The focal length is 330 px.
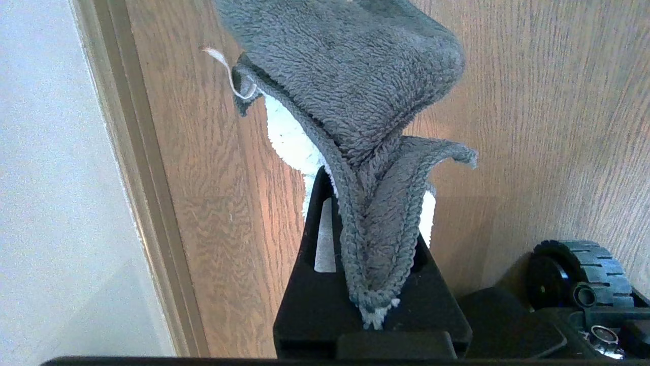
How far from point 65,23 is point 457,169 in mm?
493

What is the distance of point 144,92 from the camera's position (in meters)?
0.437

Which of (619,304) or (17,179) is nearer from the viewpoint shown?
(17,179)

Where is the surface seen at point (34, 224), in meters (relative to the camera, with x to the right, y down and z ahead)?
(-0.282, 0.036, 0.317)

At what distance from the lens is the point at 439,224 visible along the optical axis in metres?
0.501

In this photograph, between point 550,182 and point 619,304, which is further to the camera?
point 550,182

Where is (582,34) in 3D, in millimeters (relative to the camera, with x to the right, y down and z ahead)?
(312, -186, 398)

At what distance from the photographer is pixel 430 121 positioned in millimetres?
444

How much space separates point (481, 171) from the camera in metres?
0.466

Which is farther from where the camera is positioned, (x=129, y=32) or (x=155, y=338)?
(x=155, y=338)

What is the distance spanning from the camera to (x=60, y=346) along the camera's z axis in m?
0.355

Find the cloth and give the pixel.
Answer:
(356, 91)

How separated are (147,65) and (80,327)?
0.327m

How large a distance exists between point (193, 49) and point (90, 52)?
0.363 feet

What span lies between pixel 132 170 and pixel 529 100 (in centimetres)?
52.8

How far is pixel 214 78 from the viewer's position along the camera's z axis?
43.3 centimetres

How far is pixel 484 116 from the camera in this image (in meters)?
0.437

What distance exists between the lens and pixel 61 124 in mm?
335
